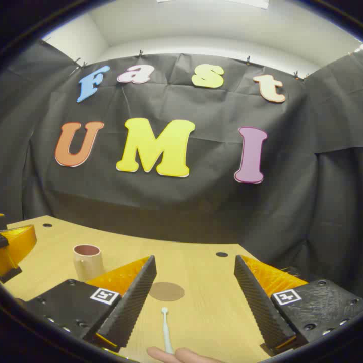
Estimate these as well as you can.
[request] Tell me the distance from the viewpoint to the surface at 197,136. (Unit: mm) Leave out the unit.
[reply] 773
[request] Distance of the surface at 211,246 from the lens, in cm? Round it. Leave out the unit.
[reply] 70
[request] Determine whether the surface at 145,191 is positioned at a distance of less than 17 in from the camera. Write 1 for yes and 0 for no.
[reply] 0
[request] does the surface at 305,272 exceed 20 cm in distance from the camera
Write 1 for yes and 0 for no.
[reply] 1
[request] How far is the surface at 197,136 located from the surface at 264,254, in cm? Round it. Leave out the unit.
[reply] 78
